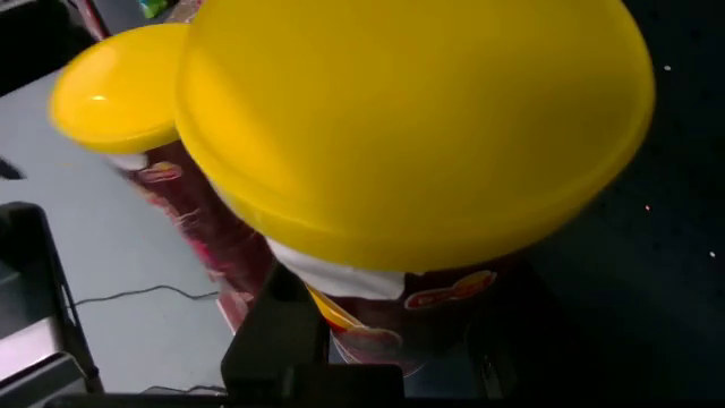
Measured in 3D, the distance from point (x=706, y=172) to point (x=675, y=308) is 11 centimeters.
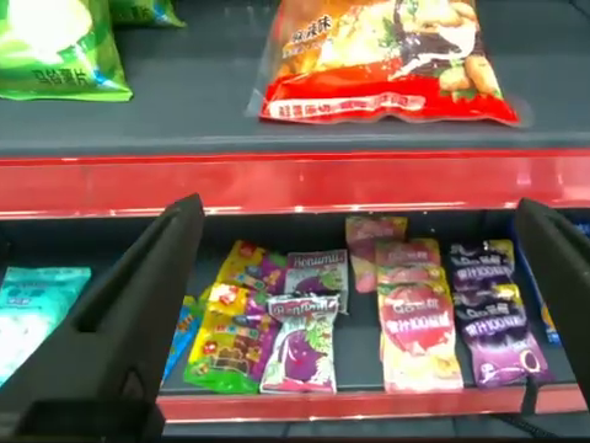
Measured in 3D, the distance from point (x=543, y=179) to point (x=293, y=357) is 42 centimeters.
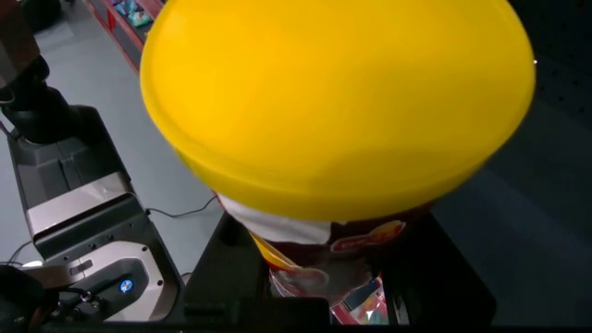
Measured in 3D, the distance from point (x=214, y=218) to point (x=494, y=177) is 114 centimeters.
